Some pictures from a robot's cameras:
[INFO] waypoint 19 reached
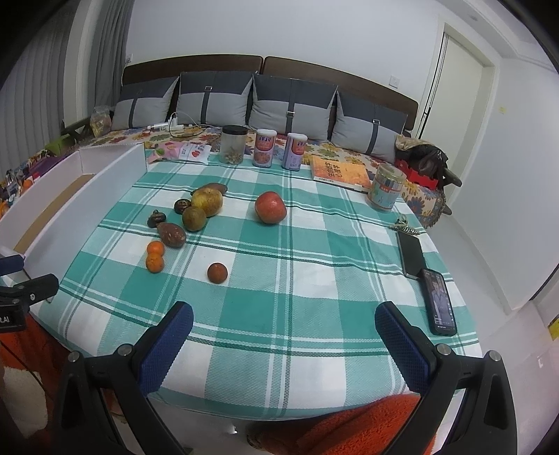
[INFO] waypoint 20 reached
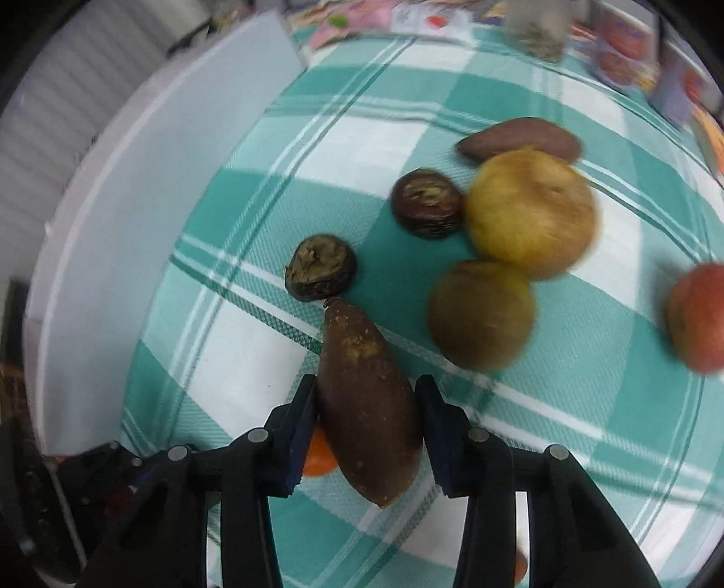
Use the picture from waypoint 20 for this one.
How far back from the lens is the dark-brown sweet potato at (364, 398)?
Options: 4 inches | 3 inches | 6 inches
4 inches
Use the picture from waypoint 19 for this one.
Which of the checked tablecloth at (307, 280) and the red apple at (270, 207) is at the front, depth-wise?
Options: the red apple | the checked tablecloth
the checked tablecloth
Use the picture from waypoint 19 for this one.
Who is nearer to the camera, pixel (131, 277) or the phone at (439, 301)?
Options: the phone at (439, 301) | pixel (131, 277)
pixel (131, 277)
